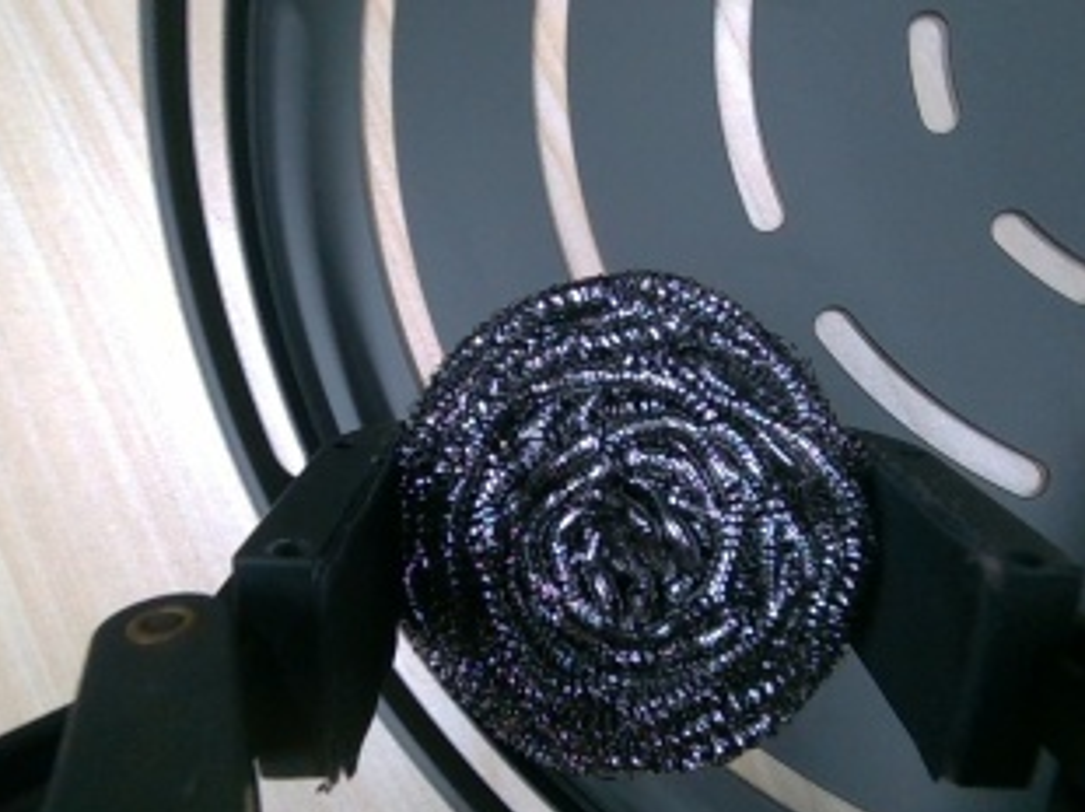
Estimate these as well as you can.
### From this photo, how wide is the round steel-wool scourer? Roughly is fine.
0.05m

